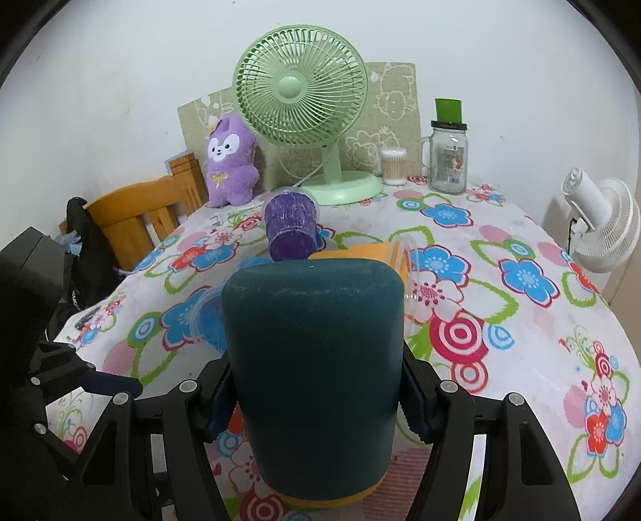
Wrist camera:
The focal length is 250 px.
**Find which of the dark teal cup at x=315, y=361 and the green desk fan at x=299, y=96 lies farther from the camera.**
green desk fan

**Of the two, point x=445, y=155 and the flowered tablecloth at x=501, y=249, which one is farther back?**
point x=445, y=155

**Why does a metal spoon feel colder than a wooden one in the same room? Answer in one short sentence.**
Metal conducts heat away from your hand faster than wood does.

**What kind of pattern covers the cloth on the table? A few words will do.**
Colourful flowers and swirls

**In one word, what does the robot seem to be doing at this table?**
Grasping

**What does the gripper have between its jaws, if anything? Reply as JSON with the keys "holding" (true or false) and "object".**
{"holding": true, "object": "dark teal cup"}

